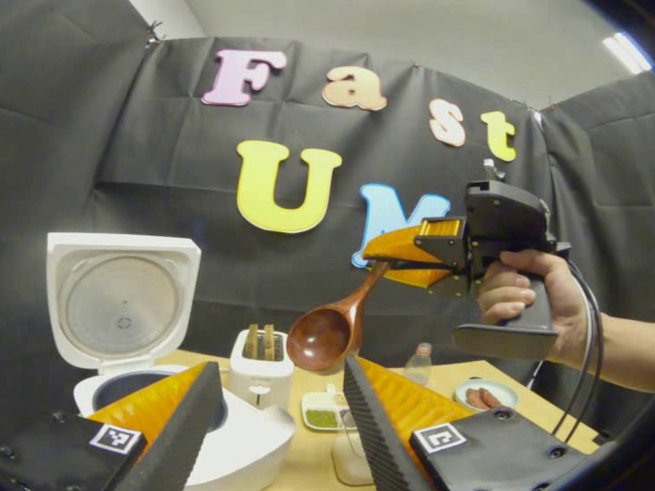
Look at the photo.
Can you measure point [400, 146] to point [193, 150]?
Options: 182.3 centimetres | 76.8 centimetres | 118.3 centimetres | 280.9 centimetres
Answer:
76.8 centimetres
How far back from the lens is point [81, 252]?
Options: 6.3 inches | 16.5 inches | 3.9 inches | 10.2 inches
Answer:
10.2 inches
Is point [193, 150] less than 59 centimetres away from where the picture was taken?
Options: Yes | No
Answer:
No
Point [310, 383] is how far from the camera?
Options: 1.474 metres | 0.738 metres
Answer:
0.738 metres
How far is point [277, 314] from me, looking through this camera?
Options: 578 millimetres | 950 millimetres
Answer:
950 millimetres
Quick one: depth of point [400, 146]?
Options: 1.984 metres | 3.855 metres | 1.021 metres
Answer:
1.021 metres
